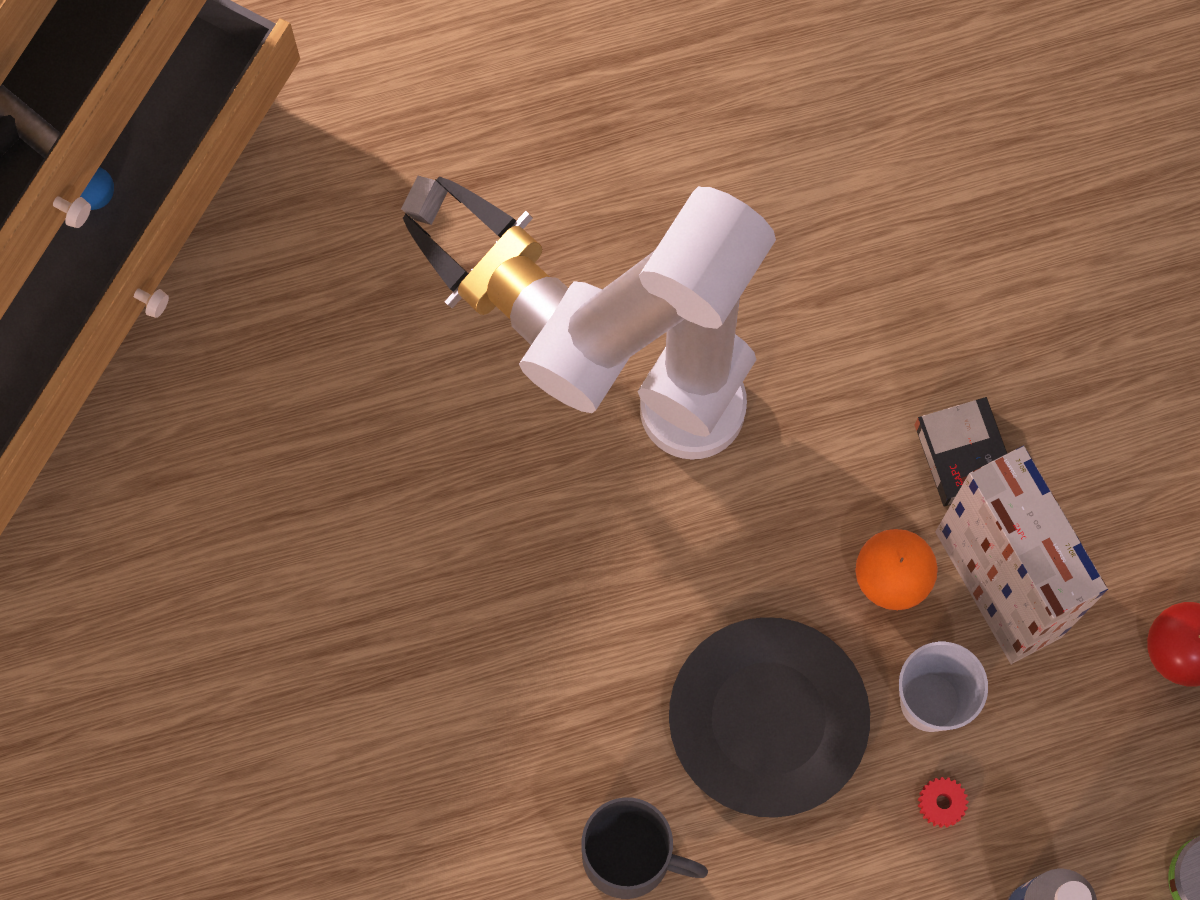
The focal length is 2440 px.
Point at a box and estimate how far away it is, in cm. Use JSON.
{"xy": [959, 444], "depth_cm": 239.4}
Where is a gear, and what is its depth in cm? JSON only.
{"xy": [952, 796], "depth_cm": 231.6}
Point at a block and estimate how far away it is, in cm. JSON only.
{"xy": [424, 200], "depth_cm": 230.1}
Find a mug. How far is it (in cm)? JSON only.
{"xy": [631, 849], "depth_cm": 231.3}
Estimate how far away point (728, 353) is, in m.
2.201
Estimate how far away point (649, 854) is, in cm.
231.2
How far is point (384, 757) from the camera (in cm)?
234.0
